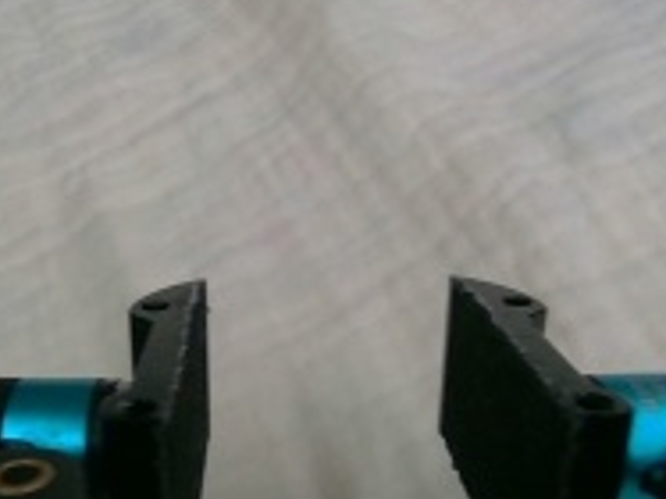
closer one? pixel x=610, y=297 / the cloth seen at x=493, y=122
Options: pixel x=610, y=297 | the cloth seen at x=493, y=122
pixel x=610, y=297
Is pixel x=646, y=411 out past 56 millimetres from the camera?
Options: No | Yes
Yes
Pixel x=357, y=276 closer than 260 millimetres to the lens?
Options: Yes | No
Yes
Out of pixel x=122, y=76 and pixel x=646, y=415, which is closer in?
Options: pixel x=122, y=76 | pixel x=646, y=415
pixel x=646, y=415
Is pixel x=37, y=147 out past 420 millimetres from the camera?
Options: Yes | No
No
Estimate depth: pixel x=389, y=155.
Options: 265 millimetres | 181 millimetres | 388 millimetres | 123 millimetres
181 millimetres
